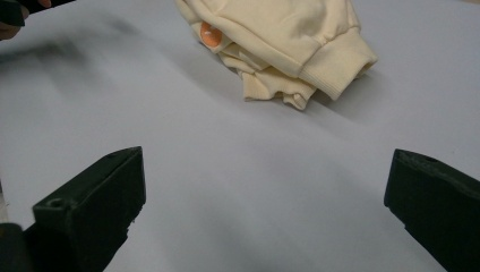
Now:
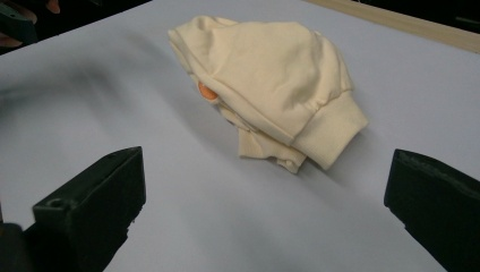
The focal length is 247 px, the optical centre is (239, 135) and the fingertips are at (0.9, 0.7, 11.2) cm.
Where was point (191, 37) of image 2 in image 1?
out of view
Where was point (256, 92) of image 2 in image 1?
[261, 22]
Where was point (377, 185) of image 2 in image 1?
[387, 119]
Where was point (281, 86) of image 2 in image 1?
[288, 16]
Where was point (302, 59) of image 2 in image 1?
out of view
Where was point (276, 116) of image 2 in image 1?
[283, 44]
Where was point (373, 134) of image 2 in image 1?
[381, 75]
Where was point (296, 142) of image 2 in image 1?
[304, 70]
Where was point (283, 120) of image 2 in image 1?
[290, 48]
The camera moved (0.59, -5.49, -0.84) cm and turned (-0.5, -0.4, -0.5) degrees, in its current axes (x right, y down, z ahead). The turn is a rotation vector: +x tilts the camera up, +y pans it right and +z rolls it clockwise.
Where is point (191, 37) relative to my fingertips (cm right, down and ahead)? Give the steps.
In image 1: out of view, so can't triangulate
Depth by eye ~ 22.9 cm
Right of the camera = (x - centre x) * depth / focal length = (191 - 239) * 22.9 / 247 = -4.5 cm
Down from the camera = (y - centre y) * depth / focal length = (37 - 135) * 22.9 / 247 = -9.1 cm
Offset = (right, down, depth) - fingertips = (-4.5, -9.1, 22.9) - (0.9, 0.7, 11.2) = (-5.4, -9.8, 11.7) cm
Between the fingers? no
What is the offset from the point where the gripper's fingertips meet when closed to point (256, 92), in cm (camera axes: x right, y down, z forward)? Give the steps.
In image 1: (261, 22)
Lens distortion: small
With the camera's turn undone = (261, 22) rotated by (0.5, 0.4, 0.5) degrees = (264, 20)
Disparity in y = 20 - 92 = -72 px
Pixels from centre = 20 - 135 = -115 px
Depth = (focal length * move down - pixels from centre * move ahead) / disparity = (247 * (-5.49) - (-115) * (-0.84)) / (-72) = (-1356.03 - 96.6) / (-72) = -1452.63 / (-72) = 20.2 cm
Right of the camera = (x - centre x) * depth / focal length = (256 - 239) * 20.2 / 247 = 1.4 cm
Down from the camera = (y - centre y) * depth / focal length = (92 - 135) * 20.2 / 247 = -3.5 cm
Offset = (right, down, depth) - fingertips = (1.4, -3.5, 20.2) - (0.9, 0.7, 11.2) = (0.5, -4.2, 9.0) cm
Between the fingers? no
